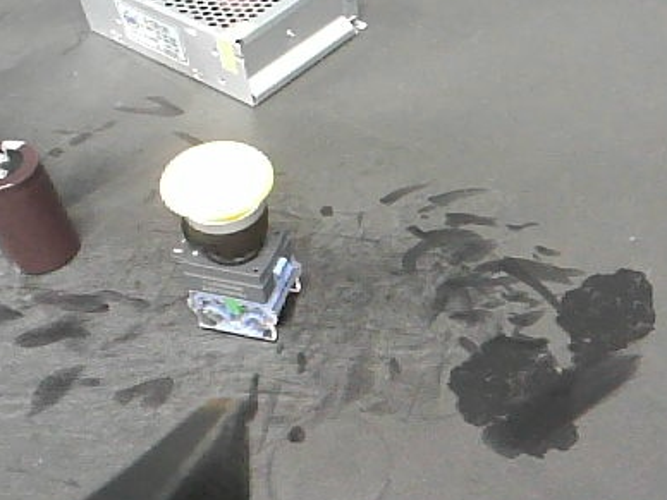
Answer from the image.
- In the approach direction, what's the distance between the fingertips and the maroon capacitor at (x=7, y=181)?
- About 0.221 m, forward only.
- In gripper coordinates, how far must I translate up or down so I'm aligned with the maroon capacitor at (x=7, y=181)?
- Move 0.026 m down.
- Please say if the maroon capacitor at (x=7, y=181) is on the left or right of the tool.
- From what I can see, left.
